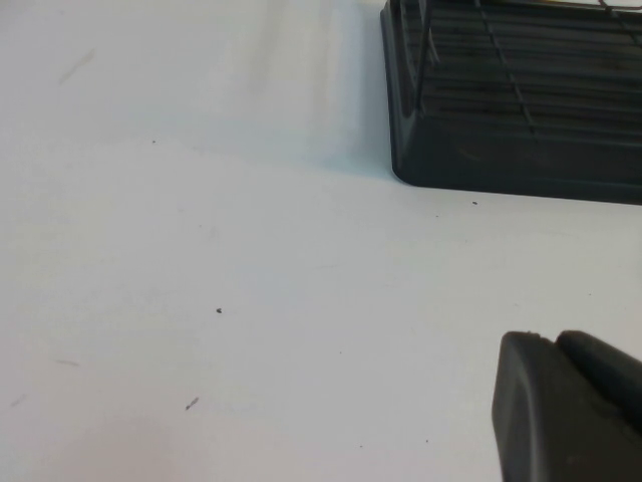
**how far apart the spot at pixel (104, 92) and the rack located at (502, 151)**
29 cm

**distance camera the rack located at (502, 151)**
36 cm

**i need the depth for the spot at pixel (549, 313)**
31 cm

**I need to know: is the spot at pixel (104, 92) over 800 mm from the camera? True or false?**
false

